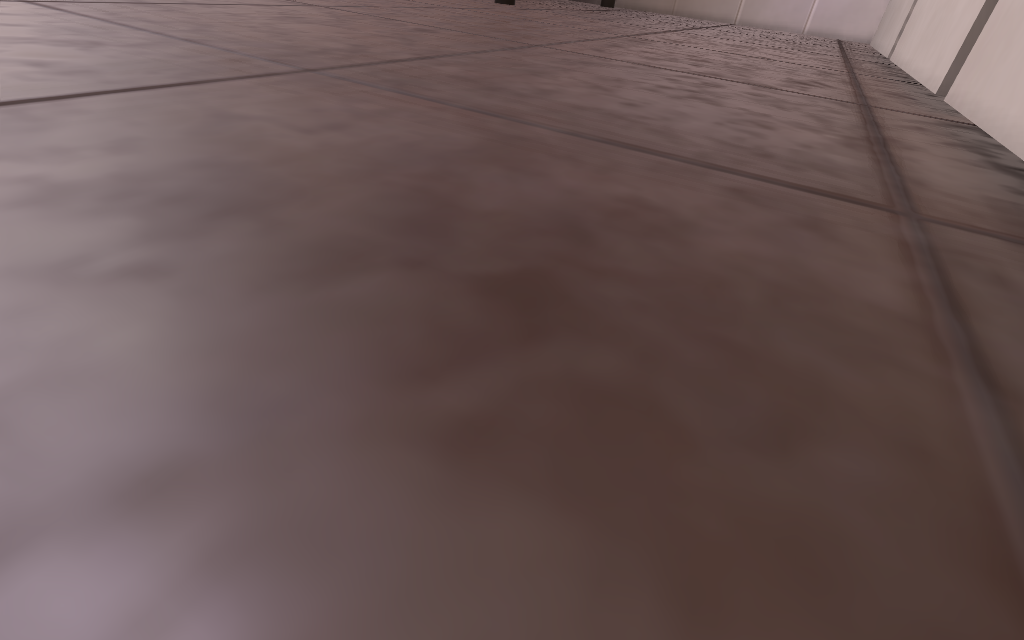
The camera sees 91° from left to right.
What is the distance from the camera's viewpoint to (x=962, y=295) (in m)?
0.204

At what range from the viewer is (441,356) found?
0.137 metres

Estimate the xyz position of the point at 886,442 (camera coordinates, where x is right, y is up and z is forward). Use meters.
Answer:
(0.094, -0.031, 0.128)

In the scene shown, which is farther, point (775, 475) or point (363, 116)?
point (363, 116)

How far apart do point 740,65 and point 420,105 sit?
717 mm

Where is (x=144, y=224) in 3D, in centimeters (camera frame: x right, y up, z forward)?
(-13.0, 3.4, 18.0)

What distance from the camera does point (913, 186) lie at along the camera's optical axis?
333mm

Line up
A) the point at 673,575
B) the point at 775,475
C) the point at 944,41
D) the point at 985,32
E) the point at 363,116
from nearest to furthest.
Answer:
the point at 673,575 < the point at 775,475 < the point at 363,116 < the point at 985,32 < the point at 944,41

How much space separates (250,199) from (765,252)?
8.52 inches

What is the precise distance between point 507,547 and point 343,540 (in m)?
0.030

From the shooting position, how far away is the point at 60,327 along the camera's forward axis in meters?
0.130

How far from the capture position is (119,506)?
0.302 ft

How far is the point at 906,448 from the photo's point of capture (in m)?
0.127

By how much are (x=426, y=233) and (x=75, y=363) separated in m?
0.114

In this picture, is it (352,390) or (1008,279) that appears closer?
(352,390)

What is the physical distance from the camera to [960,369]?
159 mm

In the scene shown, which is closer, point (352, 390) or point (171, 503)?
point (171, 503)

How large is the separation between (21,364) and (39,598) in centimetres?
6.6

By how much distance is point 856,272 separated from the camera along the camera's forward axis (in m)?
0.211

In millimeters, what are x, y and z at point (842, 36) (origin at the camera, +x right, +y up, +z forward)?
(1456, 1249, 2236)

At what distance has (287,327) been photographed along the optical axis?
0.140 m

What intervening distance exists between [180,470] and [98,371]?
41 millimetres

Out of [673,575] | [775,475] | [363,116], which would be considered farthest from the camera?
[363,116]
